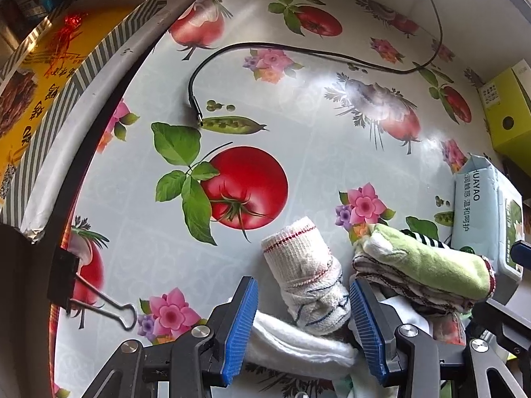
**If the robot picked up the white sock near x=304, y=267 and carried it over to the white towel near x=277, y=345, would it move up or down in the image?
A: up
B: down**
B

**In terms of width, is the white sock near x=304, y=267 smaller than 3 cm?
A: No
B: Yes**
A

